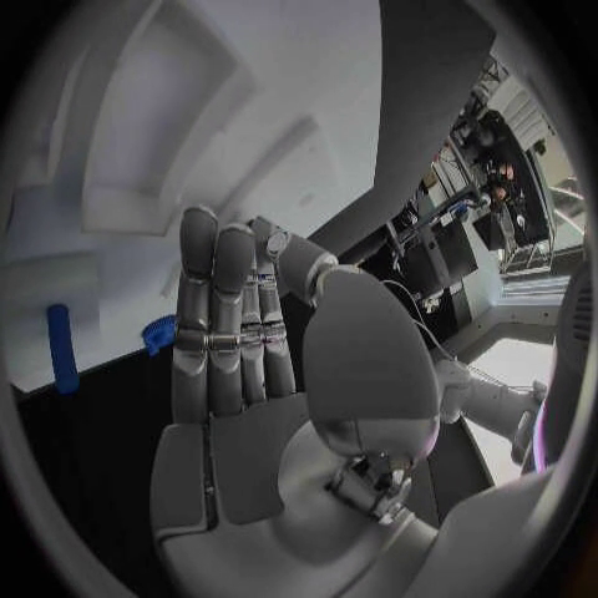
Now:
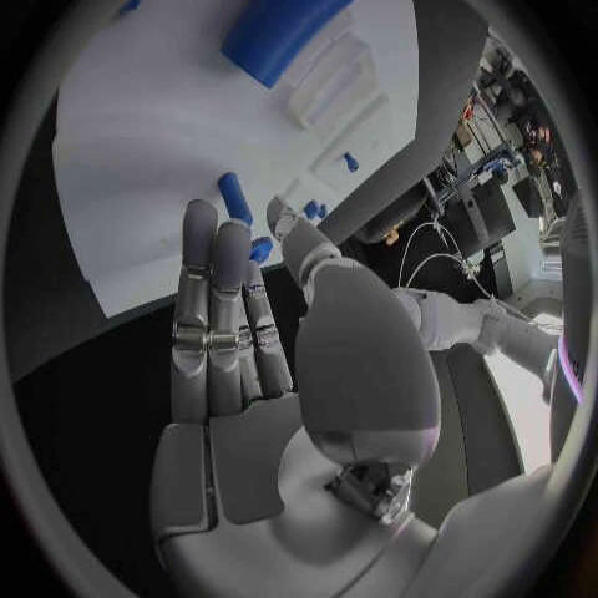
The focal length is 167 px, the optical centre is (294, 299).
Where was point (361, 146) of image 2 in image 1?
[283, 204]
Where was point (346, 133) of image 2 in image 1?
[244, 191]
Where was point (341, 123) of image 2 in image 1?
[225, 178]
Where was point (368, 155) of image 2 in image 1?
[300, 212]
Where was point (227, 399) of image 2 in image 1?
on the gripper
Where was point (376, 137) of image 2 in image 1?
[309, 189]
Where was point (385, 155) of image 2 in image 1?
[330, 208]
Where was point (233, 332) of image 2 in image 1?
moved
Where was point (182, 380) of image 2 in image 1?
on the gripper
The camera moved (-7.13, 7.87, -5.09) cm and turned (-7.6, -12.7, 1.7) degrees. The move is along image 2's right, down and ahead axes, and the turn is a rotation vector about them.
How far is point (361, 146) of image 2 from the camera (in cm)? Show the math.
Same point in image 1: (283, 204)
Lens distortion: too large to triangulate
Depth by eye ≈ 17.5 cm
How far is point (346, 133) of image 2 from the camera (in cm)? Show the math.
Same point in image 1: (244, 191)
Lens distortion: too large to triangulate
Depth by eye ≈ 14.6 cm
